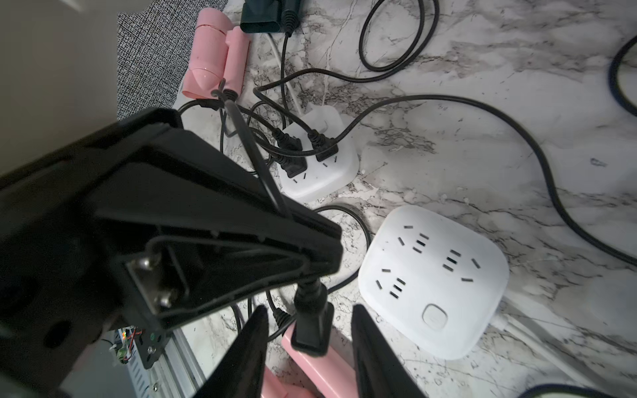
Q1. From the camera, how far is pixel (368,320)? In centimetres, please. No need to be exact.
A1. 8 cm.

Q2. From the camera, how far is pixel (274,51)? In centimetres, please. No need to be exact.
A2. 39 cm.

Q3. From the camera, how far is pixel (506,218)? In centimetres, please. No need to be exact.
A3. 20 cm.

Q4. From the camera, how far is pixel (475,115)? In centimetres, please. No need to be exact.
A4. 22 cm.

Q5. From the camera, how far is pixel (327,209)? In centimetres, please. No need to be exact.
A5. 27 cm.

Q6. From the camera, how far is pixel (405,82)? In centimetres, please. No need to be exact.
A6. 27 cm.

